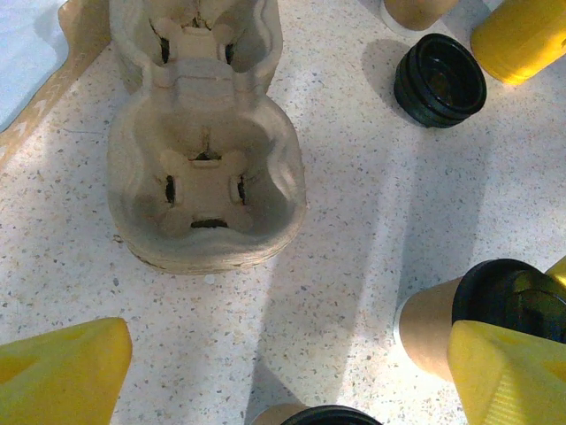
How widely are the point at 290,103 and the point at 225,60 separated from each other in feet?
0.271

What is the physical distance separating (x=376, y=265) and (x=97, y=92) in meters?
0.268

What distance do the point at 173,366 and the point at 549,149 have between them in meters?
0.460

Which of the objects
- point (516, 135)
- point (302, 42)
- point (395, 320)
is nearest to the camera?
point (395, 320)

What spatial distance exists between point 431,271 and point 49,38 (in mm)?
368

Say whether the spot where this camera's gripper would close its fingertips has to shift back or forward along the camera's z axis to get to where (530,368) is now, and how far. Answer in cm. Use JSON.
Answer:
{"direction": "back", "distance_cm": 2.8}

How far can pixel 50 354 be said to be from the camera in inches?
2.77

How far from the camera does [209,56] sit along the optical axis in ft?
0.845

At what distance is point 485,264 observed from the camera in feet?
0.703

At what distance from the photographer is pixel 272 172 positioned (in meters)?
0.201

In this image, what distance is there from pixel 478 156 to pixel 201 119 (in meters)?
0.304

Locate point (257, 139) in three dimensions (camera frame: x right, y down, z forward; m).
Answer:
(-0.016, -0.047, 0.223)

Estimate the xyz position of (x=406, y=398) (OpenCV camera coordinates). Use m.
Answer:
(0.096, 0.145, 0.265)

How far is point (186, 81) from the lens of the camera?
0.199 meters

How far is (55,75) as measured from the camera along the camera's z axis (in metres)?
0.241

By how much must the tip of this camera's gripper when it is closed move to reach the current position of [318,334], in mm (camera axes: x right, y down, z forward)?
(26, 59, 170)

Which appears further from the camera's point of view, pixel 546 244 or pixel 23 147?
pixel 546 244

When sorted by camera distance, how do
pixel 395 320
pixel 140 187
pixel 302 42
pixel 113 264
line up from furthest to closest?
pixel 302 42 → pixel 395 320 → pixel 113 264 → pixel 140 187

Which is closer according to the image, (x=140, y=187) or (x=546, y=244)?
(x=140, y=187)

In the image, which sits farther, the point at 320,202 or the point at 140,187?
the point at 320,202

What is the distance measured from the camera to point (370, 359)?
268 millimetres

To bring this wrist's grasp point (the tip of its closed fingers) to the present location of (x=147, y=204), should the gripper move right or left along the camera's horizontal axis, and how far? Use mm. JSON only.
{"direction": "left", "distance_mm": 75}

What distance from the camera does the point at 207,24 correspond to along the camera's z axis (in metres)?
0.261

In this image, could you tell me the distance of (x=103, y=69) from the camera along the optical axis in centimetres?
27.9

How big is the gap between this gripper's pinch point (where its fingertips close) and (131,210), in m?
0.118

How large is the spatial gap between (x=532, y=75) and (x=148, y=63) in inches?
17.37

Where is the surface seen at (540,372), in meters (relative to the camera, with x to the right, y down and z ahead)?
(0.048, 0.030, 0.064)
